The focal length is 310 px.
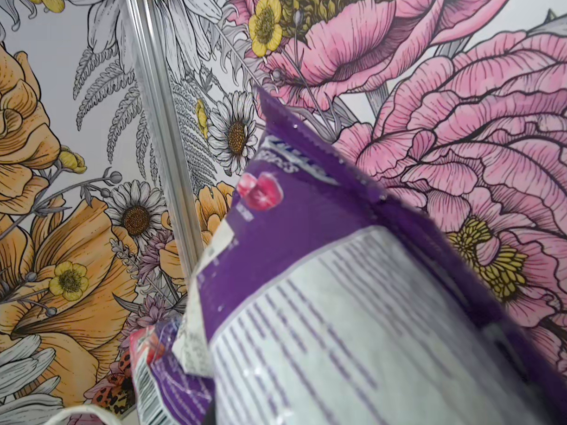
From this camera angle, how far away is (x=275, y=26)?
0.387 metres

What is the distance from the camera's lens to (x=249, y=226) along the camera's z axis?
79 mm

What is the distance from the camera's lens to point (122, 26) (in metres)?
0.503

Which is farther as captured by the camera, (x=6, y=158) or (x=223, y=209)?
(x=223, y=209)

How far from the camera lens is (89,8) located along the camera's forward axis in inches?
18.24

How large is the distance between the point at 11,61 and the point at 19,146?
107 mm

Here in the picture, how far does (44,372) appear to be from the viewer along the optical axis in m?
0.471

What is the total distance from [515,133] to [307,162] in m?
0.271

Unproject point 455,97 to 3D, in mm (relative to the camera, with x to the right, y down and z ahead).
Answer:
(153, -96, 297)

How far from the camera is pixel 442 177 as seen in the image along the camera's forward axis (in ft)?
1.062

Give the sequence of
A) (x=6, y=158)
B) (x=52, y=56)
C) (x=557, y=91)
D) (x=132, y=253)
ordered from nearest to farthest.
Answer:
(x=557, y=91), (x=6, y=158), (x=52, y=56), (x=132, y=253)

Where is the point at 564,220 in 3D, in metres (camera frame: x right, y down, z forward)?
(0.226, 0.006, 0.276)

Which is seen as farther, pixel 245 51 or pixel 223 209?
pixel 223 209

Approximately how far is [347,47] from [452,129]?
0.133m

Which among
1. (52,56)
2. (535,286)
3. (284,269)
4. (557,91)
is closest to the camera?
(284,269)

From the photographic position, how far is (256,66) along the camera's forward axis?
0.425m

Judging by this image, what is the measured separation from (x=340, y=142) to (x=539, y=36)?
0.183 metres

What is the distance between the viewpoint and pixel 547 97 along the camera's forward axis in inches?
10.26

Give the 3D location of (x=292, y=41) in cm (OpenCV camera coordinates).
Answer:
(0.8, -19.2, 38.1)

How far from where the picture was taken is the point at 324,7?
346mm

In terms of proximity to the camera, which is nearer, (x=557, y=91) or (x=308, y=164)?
(x=308, y=164)

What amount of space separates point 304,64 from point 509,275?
0.296m

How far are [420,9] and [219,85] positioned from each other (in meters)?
0.291
